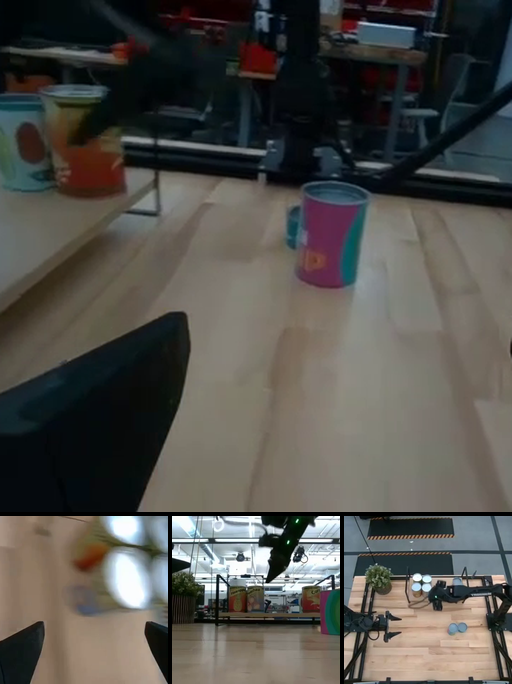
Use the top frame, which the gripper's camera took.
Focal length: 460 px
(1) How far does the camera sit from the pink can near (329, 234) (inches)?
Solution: Approximately 16.0 inches
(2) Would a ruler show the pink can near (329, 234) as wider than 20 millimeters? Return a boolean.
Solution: True
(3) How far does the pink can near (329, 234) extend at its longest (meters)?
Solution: Approximately 0.099 meters
